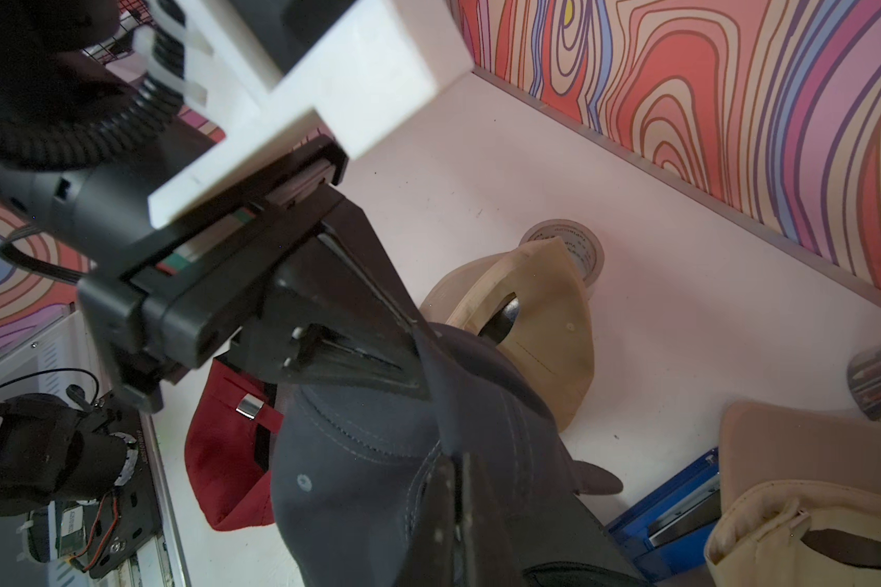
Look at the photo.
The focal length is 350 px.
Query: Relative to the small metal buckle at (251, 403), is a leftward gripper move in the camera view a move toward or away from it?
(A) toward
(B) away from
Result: (A)
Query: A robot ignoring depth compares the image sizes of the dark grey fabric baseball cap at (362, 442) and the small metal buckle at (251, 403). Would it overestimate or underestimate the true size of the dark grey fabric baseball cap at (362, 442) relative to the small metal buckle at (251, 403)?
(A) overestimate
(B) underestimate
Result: (A)
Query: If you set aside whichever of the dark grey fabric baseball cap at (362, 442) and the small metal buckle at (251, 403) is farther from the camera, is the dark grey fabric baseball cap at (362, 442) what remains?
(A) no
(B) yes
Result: (B)
